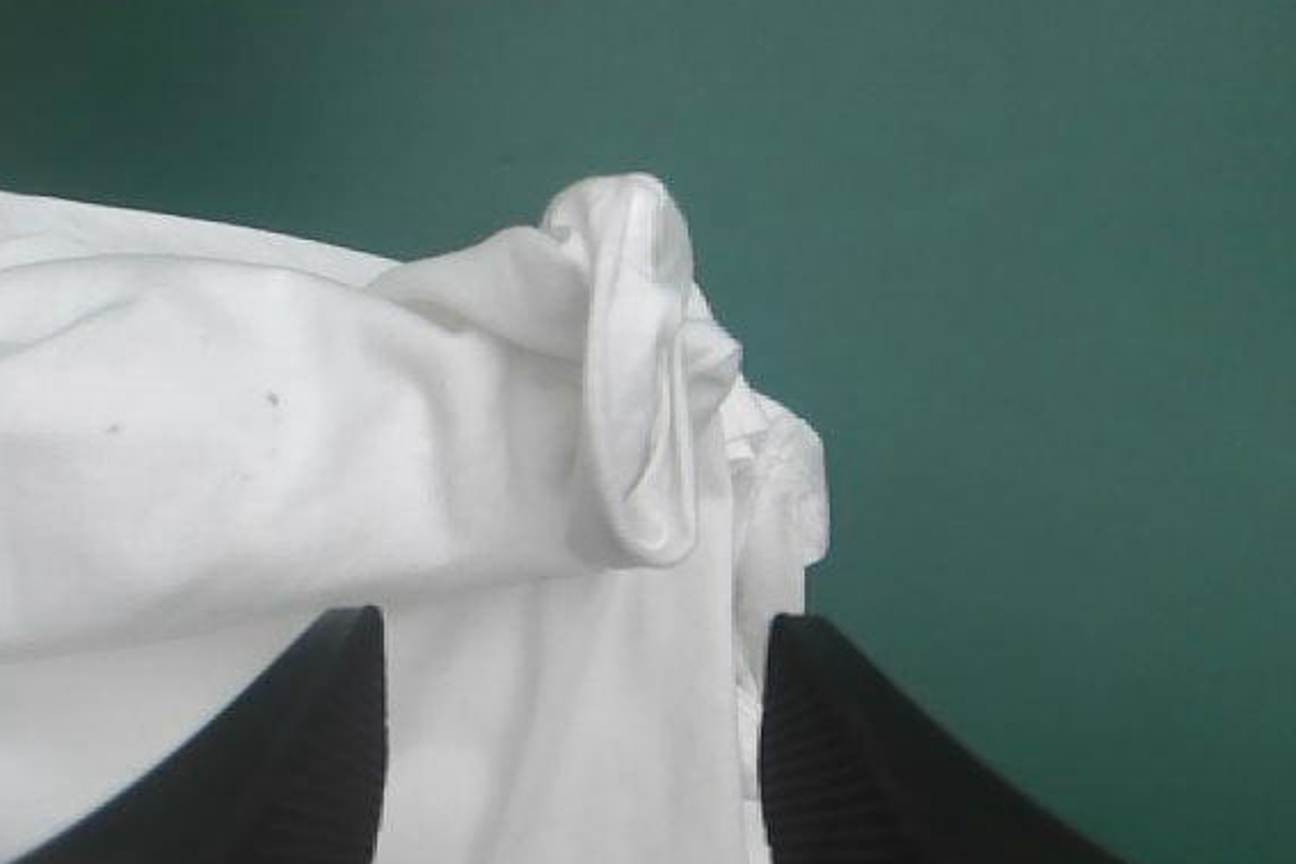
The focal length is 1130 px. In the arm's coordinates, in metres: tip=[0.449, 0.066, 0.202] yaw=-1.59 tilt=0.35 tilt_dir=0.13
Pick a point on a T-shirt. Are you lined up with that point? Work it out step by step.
T-shirt: pixel (179, 474)
Where the gripper would land: (595, 536)
Gap right in the picture ~ -0.067 m
Gap up in the picture ~ 0.016 m
Picture right, in the arm's axes = (cos(yaw), sin(yaw)) = (cos(-1.59), sin(-1.59)) = (-0.019, -1.000)
Picture up, in the arm's axes = (-sin(yaw), cos(yaw)) = (1.000, -0.019)
Move = gap right * picture right + gap up * picture up = -0.067 * (-0.019, -1.000) + 0.016 * (1.000, -0.019) = (0.017, 0.067) m
Target = tip + move = (0.449, 0.066) + (0.017, 0.067) = (0.466, 0.133) m
Distance to move = sqrt(0.017**2 + 0.067**2) = 0.069 m
Lined up (within 0.02 m)? 0.069 >= 0.02, so no
